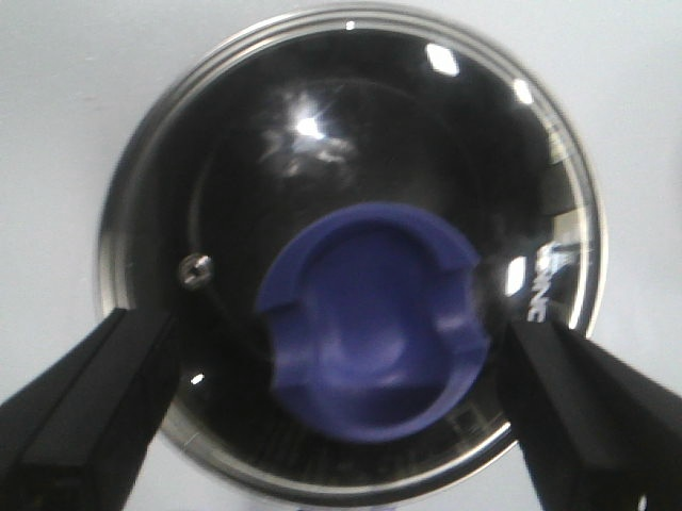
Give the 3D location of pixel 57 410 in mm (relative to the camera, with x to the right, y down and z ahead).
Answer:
(-41, 26, 77)

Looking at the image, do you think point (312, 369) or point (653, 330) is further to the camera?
point (653, 330)

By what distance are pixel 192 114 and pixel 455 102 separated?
12.5cm

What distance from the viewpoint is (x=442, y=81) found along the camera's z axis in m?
0.24

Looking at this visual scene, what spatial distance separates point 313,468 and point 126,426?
0.419 feet

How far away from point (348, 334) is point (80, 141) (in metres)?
0.18

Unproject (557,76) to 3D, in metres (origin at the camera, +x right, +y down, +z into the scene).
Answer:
(0.107, -0.077, 0.261)

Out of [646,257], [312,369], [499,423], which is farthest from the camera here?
[646,257]

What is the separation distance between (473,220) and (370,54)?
9.6cm

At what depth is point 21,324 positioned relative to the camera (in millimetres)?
261

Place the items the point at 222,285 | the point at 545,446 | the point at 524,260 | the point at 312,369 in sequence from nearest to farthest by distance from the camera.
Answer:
1. the point at 545,446
2. the point at 312,369
3. the point at 524,260
4. the point at 222,285

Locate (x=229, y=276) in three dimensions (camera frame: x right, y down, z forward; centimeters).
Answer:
(-5.5, 2.2, 25.6)

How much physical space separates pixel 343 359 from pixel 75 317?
0.18m

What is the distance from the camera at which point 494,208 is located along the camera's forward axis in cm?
25.2

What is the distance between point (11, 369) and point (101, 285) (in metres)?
0.13

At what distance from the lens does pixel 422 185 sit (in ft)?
0.85

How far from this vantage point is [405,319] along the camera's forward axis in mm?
135

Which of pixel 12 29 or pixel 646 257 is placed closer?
pixel 12 29

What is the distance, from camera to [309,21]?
7.25 inches

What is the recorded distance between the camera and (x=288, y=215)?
0.25m

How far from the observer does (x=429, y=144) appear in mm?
255

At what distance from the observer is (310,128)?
0.25 meters

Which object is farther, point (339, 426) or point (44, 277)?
point (44, 277)
